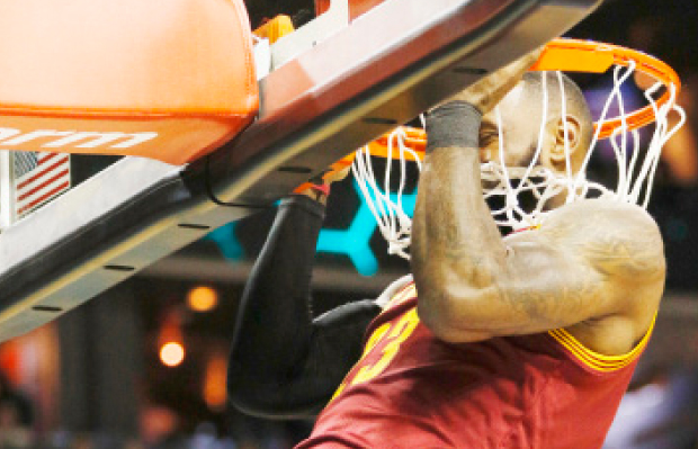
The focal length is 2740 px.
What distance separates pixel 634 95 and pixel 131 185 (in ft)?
5.80

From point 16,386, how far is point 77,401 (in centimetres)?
70

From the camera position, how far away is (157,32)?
13.6 feet

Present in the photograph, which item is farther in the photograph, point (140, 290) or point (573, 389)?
point (140, 290)

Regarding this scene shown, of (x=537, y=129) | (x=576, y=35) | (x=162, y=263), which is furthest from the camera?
(x=162, y=263)

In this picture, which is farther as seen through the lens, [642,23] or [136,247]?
[642,23]

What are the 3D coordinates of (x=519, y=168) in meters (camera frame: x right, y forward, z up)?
(0.32, 5.18, 0.11)

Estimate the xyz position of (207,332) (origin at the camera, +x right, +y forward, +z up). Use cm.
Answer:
(-73, 1412, -56)

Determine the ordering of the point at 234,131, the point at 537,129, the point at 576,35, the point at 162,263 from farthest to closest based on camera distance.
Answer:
the point at 162,263, the point at 576,35, the point at 537,129, the point at 234,131

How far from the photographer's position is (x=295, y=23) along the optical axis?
4499 mm

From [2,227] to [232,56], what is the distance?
142 cm

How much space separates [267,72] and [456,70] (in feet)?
1.92

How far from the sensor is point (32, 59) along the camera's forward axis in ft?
13.4

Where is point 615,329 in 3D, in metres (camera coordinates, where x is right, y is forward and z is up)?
(0.47, 4.80, -0.18)

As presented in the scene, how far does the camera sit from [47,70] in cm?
410

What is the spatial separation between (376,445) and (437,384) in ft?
0.55

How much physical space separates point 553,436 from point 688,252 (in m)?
6.65

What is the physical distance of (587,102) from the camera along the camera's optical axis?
5.49 m

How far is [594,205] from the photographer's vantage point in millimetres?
4741

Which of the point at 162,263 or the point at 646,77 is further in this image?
the point at 162,263

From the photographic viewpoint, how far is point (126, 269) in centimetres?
506

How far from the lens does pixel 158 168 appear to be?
4727 millimetres

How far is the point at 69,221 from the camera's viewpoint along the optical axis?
5.08 metres
